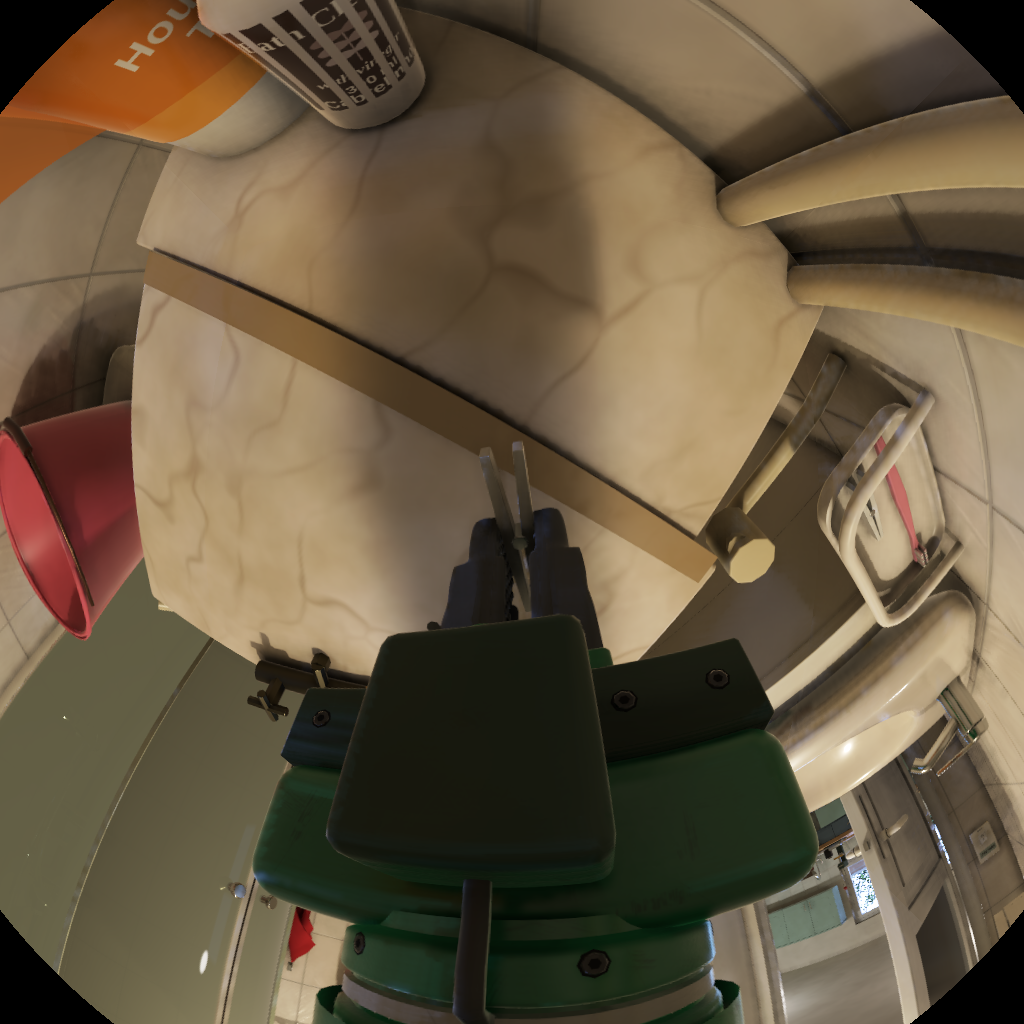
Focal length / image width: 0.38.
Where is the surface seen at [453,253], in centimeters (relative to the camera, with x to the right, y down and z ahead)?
(-2.9, -12.7, 16.2)

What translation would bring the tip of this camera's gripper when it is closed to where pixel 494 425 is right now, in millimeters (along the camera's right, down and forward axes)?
(-13, -57, 42)

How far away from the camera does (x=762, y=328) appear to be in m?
0.17

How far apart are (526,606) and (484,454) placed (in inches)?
2.70

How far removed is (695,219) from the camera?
14.7 cm

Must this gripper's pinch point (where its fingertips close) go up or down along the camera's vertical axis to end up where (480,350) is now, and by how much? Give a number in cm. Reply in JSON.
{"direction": "up", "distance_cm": 9.4}

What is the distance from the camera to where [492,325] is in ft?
0.59

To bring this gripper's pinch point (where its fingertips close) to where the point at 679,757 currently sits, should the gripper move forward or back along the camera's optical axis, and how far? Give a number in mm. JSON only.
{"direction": "back", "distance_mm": 109}

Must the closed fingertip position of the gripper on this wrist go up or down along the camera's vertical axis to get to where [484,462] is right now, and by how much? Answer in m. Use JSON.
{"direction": "up", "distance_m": 0.029}

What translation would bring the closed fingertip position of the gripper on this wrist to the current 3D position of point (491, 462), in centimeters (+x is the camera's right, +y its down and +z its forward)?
(-1.1, -2.9, -2.5)

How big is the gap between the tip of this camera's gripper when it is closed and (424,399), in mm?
93

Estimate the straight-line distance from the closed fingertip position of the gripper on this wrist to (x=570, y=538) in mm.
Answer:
81

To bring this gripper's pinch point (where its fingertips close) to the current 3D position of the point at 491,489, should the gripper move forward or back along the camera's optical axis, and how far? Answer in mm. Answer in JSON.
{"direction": "back", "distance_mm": 21}

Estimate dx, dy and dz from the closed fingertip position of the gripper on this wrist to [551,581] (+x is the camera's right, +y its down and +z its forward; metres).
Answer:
(0.007, 0.007, -0.048)

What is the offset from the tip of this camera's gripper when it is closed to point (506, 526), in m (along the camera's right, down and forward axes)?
(-0.006, -0.007, -0.014)

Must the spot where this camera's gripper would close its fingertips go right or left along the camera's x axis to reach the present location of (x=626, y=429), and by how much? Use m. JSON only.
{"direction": "right", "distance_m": 0.058}

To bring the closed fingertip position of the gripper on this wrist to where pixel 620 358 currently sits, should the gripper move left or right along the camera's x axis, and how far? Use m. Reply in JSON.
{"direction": "right", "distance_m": 0.052}

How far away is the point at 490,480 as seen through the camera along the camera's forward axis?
0.14m
